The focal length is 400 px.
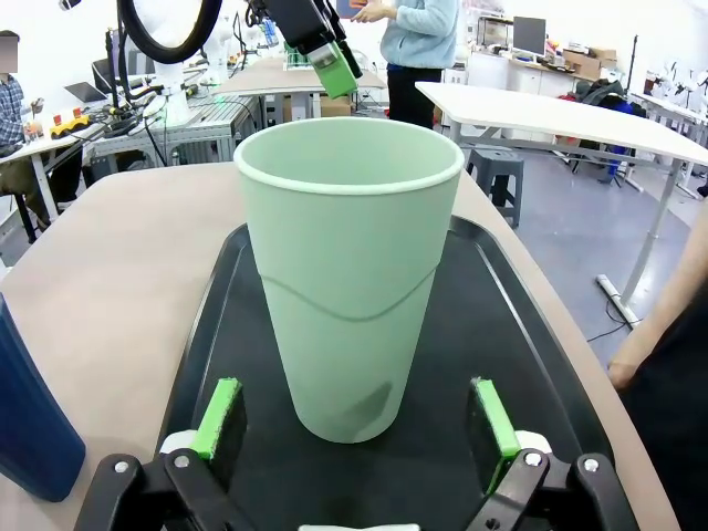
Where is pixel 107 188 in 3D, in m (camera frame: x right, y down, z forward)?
(-0.387, -0.134, 0.529)

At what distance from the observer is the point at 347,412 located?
19.2 centimetres

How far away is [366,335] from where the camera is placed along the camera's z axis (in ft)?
0.51

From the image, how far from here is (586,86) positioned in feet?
9.06

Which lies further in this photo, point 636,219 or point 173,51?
point 636,219

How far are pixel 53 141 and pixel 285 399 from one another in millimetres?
1700

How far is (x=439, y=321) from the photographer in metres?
0.30

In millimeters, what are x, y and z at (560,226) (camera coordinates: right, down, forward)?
(1306, -309, 2301)

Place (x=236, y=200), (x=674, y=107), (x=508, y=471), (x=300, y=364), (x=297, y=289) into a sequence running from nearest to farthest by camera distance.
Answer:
(x=508, y=471) < (x=297, y=289) < (x=300, y=364) < (x=236, y=200) < (x=674, y=107)

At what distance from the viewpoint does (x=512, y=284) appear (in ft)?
1.08

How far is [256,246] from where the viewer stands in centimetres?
15.0

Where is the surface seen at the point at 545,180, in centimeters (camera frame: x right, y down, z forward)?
(155.1, -76.4, 293.3)

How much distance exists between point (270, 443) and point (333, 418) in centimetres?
4.8

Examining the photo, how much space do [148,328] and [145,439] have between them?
10.9 centimetres

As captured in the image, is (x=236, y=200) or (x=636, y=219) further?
(x=636, y=219)

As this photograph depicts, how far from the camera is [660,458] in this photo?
0.706 feet

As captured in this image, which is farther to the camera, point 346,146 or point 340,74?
point 340,74

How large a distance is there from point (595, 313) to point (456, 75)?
2.72 metres

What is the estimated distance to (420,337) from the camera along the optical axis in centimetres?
28.6

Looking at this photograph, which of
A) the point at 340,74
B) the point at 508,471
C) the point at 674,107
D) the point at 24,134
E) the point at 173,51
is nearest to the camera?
the point at 508,471

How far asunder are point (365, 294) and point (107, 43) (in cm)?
211.9

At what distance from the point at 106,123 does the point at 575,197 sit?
3055 millimetres

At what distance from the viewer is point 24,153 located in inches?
47.79
